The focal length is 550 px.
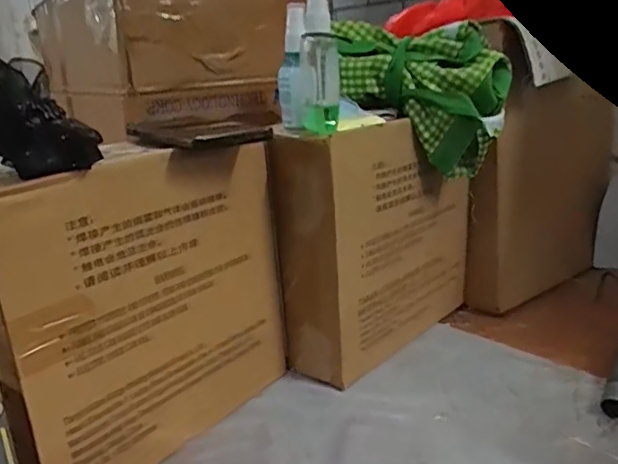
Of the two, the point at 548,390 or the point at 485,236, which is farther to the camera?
the point at 485,236

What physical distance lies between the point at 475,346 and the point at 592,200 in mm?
358

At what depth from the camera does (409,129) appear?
1.990 feet

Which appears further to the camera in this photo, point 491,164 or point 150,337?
point 491,164

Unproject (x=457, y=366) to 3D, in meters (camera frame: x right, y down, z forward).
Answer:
(0.164, 0.149, 0.612)

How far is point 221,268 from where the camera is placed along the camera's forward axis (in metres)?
0.53

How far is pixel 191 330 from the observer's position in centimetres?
51.2

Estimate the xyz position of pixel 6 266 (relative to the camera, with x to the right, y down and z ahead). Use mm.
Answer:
(-200, 23, 367)

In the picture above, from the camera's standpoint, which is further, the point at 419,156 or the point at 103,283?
the point at 419,156

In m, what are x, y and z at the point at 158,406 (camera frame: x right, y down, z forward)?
(-0.133, 0.155, 0.492)

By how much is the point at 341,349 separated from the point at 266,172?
0.20 m

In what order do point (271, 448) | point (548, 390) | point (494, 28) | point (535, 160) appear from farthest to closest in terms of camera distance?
point (535, 160) → point (494, 28) → point (548, 390) → point (271, 448)

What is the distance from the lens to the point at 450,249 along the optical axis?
0.75 m

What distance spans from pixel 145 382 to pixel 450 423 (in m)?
0.28

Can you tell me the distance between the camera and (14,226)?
1.196ft

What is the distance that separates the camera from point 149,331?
473mm

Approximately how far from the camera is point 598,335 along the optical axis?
70.0cm

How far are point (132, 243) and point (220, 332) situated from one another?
14.2 cm

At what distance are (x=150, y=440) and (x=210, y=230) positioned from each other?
193mm

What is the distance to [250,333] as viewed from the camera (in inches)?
22.77

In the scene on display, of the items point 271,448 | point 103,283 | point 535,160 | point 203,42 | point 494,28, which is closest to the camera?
point 103,283

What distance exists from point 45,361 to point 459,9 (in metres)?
0.65

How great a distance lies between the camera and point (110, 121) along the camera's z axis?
101.9 centimetres
